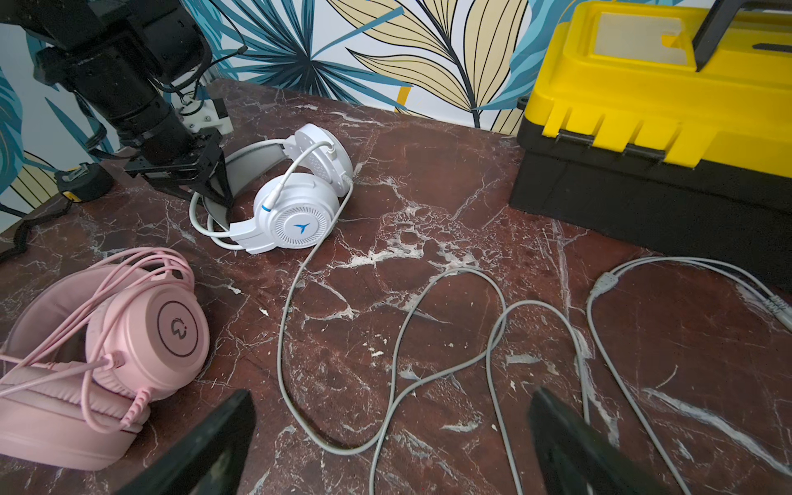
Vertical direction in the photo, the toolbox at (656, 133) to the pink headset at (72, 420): down.
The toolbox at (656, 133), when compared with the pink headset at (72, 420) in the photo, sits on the right.
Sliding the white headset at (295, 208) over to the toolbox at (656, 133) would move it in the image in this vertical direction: up.
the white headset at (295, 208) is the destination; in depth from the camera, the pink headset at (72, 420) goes farther
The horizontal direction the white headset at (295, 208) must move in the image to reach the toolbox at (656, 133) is right.
